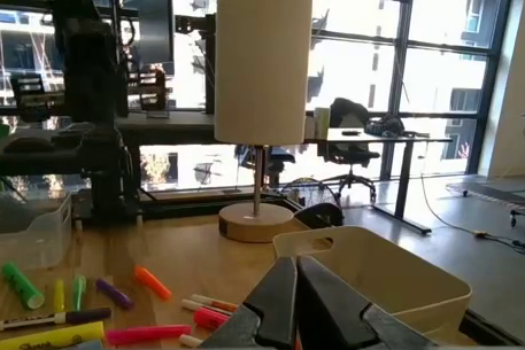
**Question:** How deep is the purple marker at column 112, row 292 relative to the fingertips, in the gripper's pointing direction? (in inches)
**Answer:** It's 11.7 inches.

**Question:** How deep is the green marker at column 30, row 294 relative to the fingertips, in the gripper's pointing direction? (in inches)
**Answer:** It's 10.9 inches.

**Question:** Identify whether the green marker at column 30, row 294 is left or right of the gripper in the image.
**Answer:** Looks like left.

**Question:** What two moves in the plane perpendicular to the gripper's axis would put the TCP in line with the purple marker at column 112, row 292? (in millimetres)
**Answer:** Move the gripper 200 millimetres left and 204 millimetres down.

